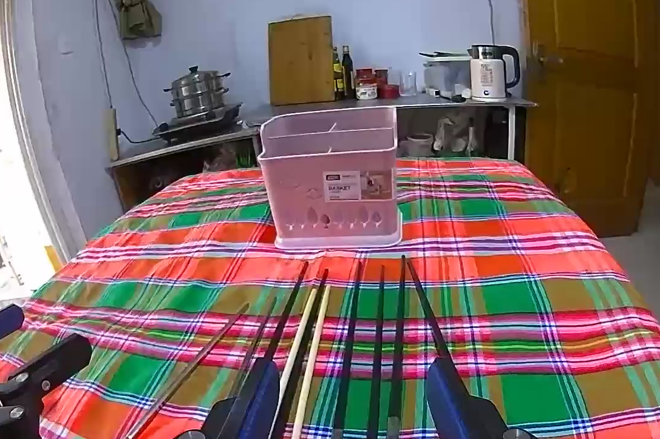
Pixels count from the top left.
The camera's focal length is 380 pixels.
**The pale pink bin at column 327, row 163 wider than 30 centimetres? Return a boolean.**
False

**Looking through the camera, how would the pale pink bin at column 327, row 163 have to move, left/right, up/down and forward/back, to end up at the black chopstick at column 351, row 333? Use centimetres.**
2.4 centimetres to the right; 15.9 centimetres down; 7.5 centimetres back

